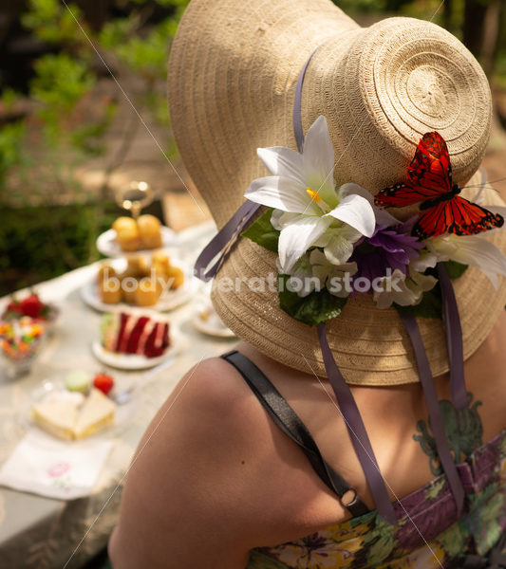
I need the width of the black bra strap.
1.8cm.
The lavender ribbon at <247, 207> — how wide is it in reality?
1.4cm.
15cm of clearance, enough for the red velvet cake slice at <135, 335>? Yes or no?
Yes.
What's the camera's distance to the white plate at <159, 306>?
150.1cm.
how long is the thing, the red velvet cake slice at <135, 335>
11.6cm.
